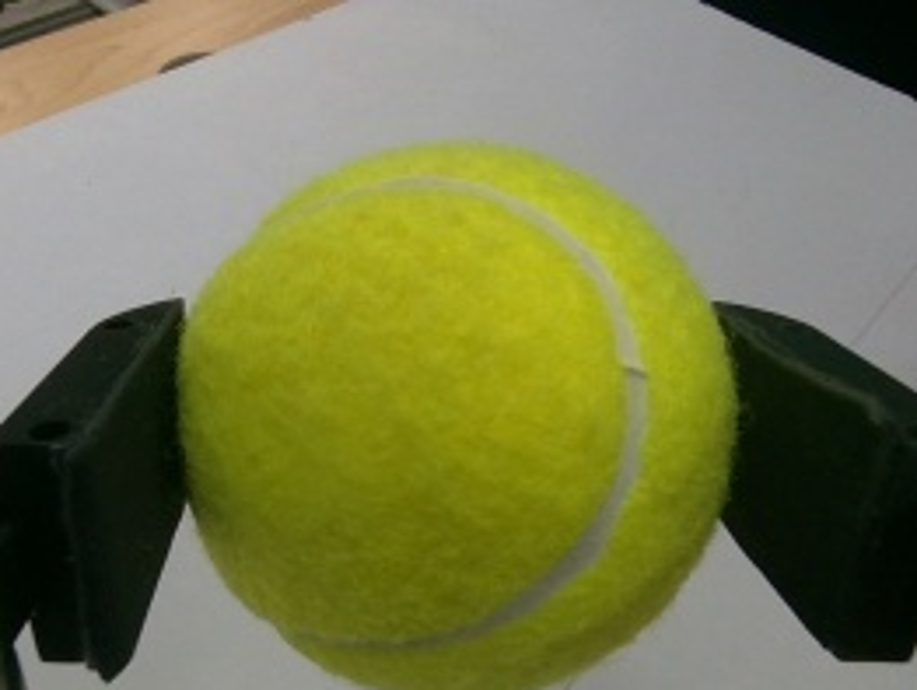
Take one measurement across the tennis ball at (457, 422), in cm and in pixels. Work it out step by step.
Real span ≈ 6.7 cm
Endpoints: (183, 422), (733, 422)
Apparent span = 733 − 183 = 550 px
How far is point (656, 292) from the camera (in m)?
0.086
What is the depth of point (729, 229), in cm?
31.4
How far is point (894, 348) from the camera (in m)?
0.278
